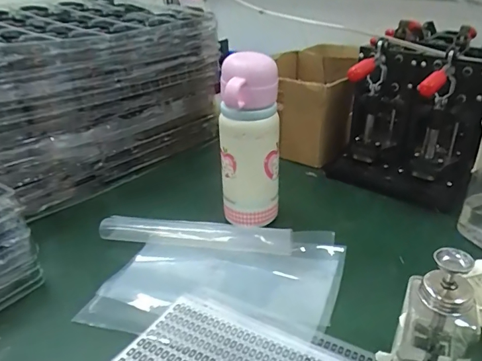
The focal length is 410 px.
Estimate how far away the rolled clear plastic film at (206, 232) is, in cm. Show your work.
Edge pixels: (99, 226), (291, 242)
Physical size ≈ 23.5 cm
Size in the image = √((291 - 99)² + (242 - 226)²) = 193 px
Distance = focal length × physical size / size in the image = 410 × 23.5 / 193 = 49.9 cm
